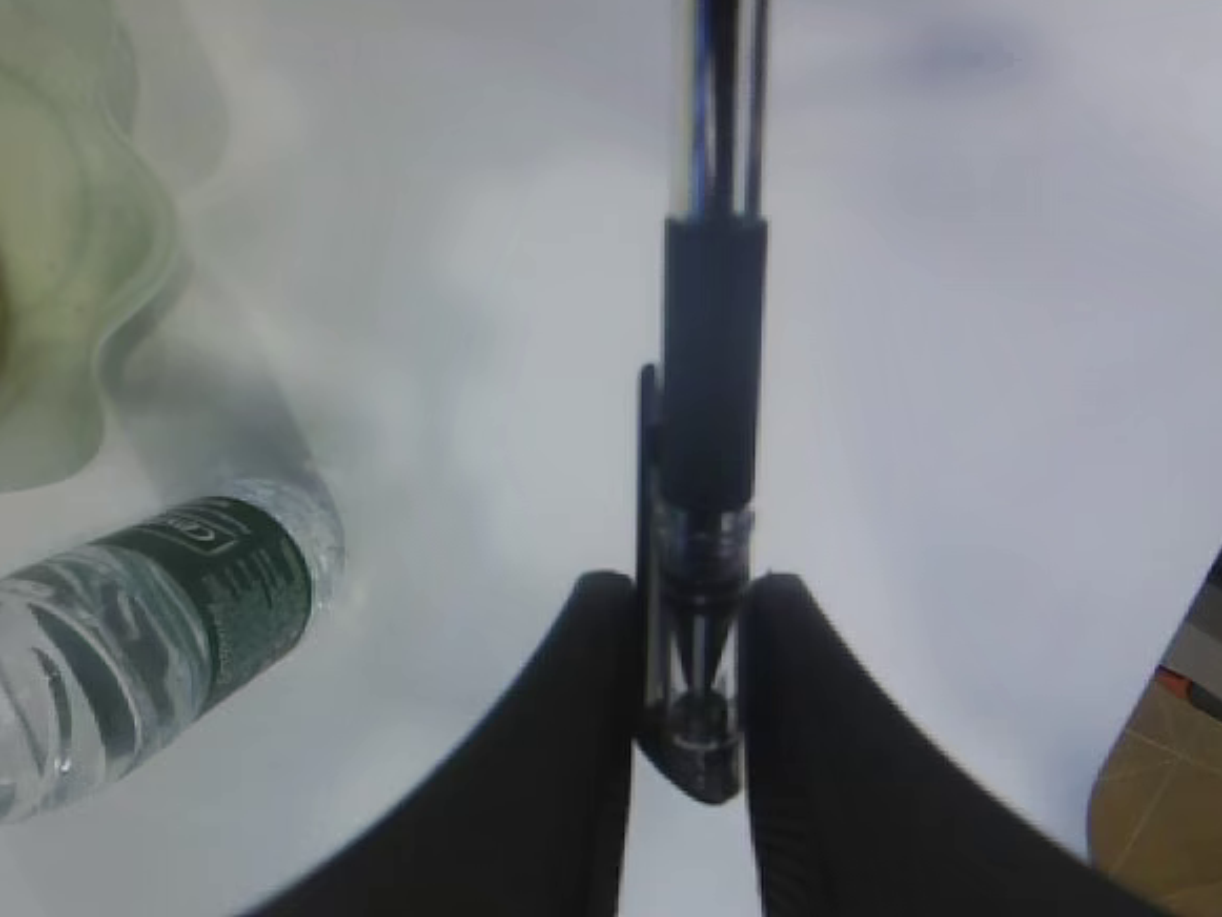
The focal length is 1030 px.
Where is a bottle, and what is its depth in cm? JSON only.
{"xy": [131, 632], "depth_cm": 26.6}
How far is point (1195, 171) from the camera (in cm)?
30.1
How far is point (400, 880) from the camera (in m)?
0.07
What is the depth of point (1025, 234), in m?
0.31
